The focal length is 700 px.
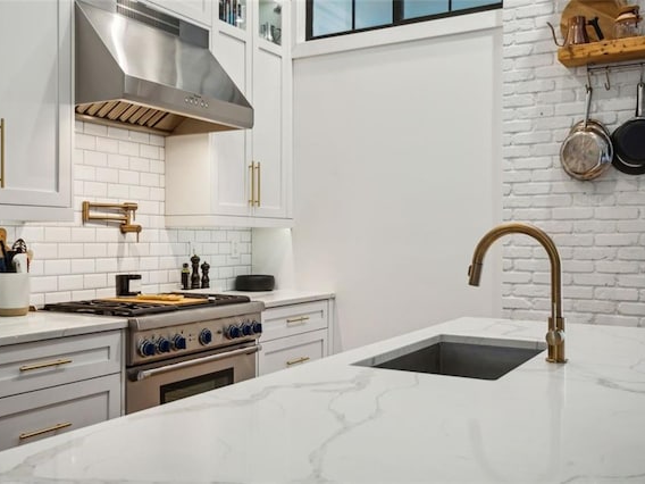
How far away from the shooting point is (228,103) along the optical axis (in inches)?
149

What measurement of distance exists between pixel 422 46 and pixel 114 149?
2.01m

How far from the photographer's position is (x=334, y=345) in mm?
4717

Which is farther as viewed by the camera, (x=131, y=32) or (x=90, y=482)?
(x=131, y=32)

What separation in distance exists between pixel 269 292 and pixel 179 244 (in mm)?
692

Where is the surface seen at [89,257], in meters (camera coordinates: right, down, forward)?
(-1.25, 0.08, 3.72)

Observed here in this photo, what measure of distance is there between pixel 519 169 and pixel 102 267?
2417 millimetres

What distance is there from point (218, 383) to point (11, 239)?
123 centimetres

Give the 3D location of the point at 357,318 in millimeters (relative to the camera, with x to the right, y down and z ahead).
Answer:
(229, 507, 4626)

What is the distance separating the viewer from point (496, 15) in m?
4.14

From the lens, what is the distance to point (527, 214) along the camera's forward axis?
13.2ft

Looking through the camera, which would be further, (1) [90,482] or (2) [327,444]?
(2) [327,444]

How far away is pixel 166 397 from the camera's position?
3.21 metres

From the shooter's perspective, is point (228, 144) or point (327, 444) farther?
point (228, 144)

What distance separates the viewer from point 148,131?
4.09 m

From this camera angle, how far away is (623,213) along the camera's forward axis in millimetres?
3774

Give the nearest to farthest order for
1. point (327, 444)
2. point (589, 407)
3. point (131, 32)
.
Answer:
point (327, 444)
point (589, 407)
point (131, 32)

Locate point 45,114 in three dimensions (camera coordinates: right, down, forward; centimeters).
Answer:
(-122, -56, 306)

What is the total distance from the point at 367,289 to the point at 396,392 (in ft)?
10.0

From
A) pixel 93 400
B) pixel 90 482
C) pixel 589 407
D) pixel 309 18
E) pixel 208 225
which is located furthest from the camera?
pixel 309 18

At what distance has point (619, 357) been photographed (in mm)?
2047

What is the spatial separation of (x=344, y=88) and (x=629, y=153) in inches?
73.6

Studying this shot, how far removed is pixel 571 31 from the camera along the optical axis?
380cm
